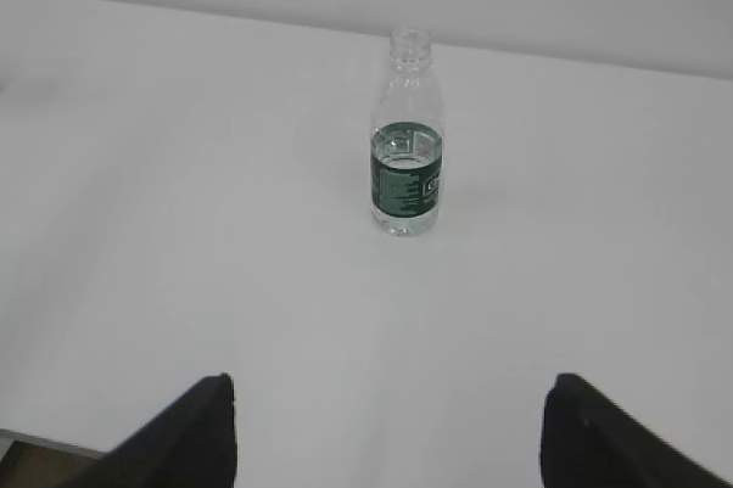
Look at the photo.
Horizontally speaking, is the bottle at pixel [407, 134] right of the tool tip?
Yes.
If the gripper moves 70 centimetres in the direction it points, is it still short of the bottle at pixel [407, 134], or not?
No.
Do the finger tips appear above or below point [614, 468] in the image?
Above.
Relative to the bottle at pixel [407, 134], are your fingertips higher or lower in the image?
Lower.
